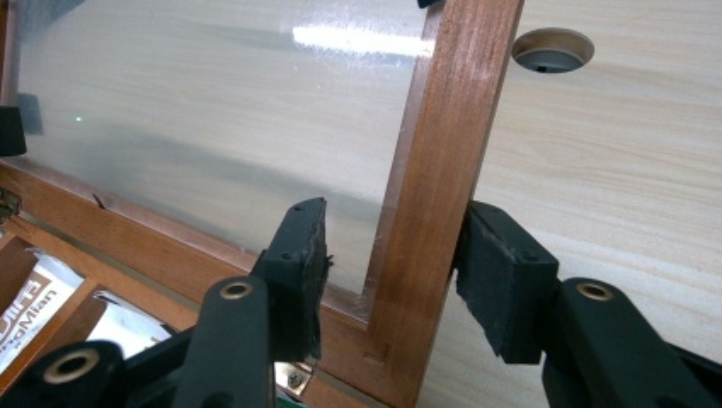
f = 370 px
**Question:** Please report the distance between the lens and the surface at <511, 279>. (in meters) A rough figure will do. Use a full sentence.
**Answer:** The camera sees the surface at <511, 279> at a depth of 0.07 m.

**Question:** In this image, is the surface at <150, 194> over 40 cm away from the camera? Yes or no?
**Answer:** No.

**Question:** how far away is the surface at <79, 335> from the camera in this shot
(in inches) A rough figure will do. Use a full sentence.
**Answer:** In this image, the depth of the surface at <79, 335> is roughly 5 in.

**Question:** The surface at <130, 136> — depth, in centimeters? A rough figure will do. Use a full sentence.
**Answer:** Seen from the camera, the surface at <130, 136> lies at a depth of 28 cm.

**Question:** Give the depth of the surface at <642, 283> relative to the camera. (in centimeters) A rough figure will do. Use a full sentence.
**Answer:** Measured from the camera, the surface at <642, 283> is 15 cm away.

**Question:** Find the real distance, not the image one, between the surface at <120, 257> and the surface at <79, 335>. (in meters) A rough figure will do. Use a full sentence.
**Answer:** The distance from the surface at <120, 257> to the surface at <79, 335> is 0.03 m.

